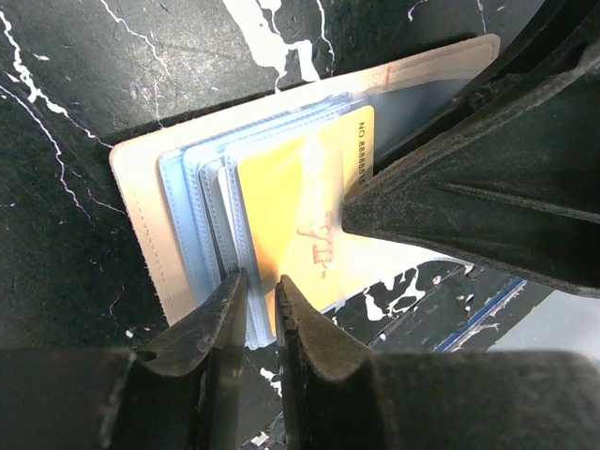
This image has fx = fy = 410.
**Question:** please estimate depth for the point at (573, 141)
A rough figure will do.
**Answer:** 11 centimeters

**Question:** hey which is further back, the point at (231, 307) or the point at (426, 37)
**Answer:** the point at (426, 37)

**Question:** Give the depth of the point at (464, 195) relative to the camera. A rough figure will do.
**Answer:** 13 centimeters

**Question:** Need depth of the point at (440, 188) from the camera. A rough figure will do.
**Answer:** 13 centimeters

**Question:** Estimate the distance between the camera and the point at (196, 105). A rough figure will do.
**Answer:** 12 centimeters

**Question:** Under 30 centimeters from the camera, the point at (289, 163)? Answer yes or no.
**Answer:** yes

